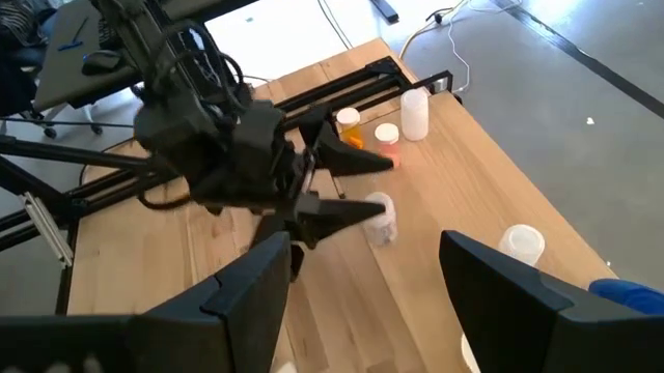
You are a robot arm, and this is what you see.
whether point (56, 238) is farther from the viewer than point (552, 143)
Answer:
no
whether point (615, 112) is farther from the viewer than point (27, 133)
Answer:
no
whether point (396, 330) is farther from the viewer than point (495, 30)
Answer:
no
Tell me the distance from the viewpoint to point (254, 76). Reply in plain English.
Answer:
Point (254, 76) appears at a camera distance of 2.29 metres.
Checking: how far is point (615, 112) from point (396, 330)? Reply in plain English.
Answer:
distance from point (615, 112) to point (396, 330) is roughly 1.78 metres
what's the real distance point (552, 143) to point (495, 30)
Reply in plain English.
Answer:
Straight-line distance, point (552, 143) to point (495, 30): 0.93 metres.
Distance from point (56, 238) to point (254, 76)? Reply in plain English.
Answer:
The distance separating point (254, 76) and point (56, 238) is roughly 1.88 metres.
